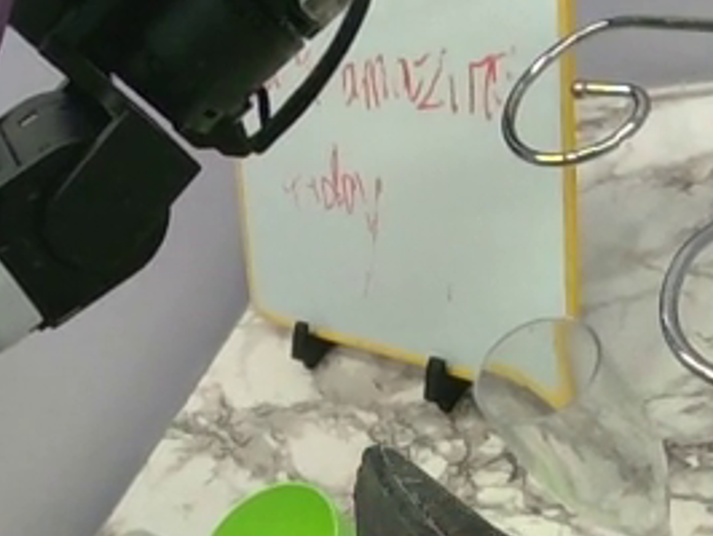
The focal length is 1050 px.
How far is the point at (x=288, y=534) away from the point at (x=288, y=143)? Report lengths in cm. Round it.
37 centimetres
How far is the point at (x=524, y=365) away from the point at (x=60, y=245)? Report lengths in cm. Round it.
20 centimetres
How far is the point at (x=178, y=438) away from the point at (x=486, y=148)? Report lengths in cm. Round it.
39 centimetres
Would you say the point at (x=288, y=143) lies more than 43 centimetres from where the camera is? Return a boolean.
true
